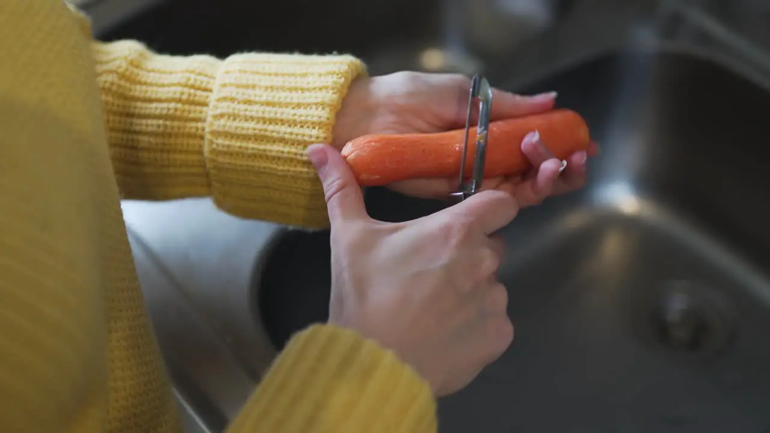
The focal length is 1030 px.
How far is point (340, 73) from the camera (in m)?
0.668
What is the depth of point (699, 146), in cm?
90.0
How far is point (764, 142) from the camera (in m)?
0.845
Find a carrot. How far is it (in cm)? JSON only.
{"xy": [448, 148], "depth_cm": 67.8}
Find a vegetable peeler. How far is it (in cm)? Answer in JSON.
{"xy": [480, 139], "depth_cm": 67.6}
